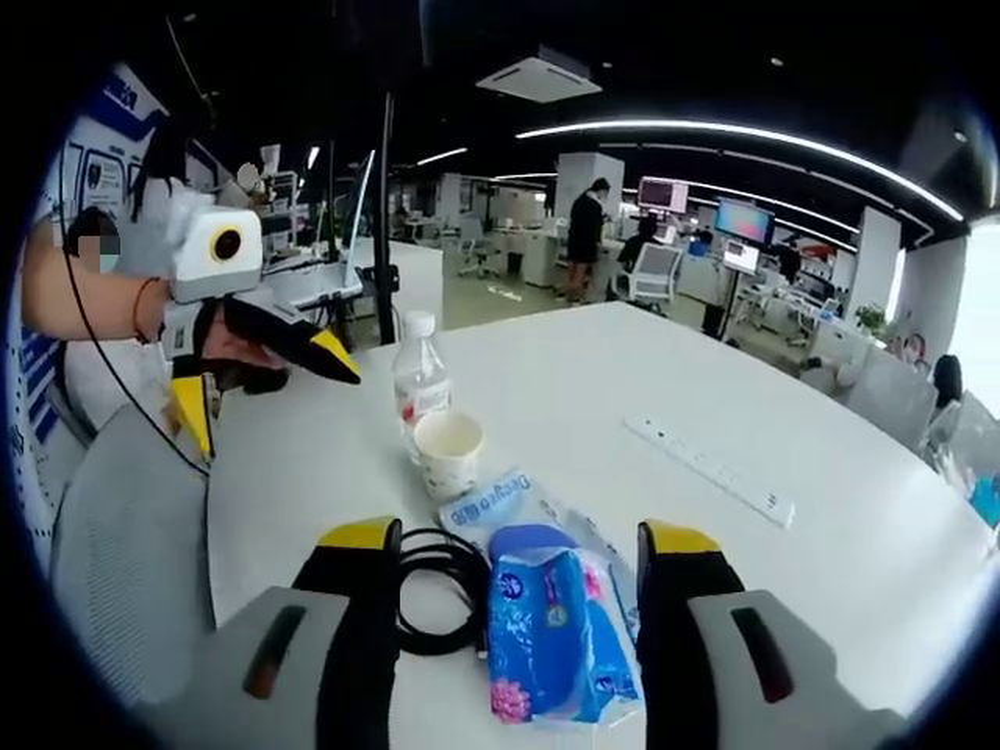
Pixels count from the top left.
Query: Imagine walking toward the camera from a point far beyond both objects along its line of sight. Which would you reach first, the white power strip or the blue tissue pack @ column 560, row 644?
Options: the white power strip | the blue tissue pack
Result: the white power strip
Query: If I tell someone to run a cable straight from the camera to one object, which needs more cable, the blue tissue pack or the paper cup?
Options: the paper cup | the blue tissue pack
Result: the paper cup
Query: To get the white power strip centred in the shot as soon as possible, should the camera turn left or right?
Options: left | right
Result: right
